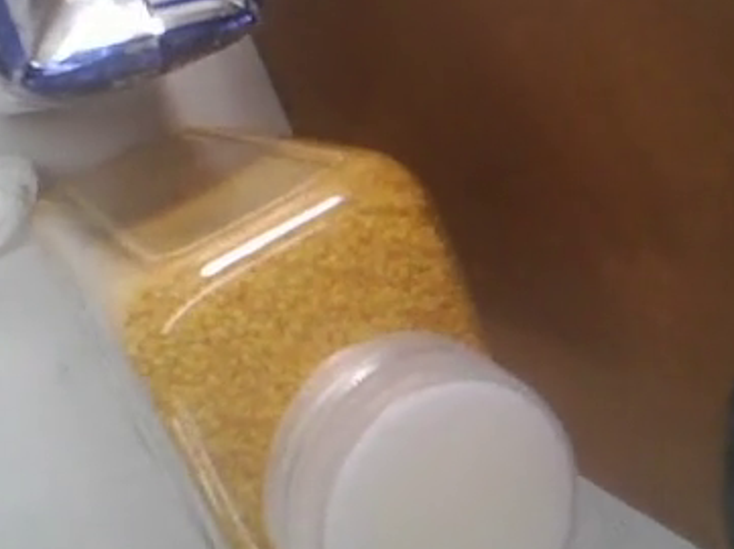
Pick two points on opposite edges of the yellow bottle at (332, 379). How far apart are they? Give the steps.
True size ≈ 5.1 cm
Edges: (184, 464), (468, 302)
Size in pixels = √((468 - 184)² + (464 - 302)²) = 327 px
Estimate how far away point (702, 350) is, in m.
0.152
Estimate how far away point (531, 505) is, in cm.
13.4
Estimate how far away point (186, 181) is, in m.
0.192
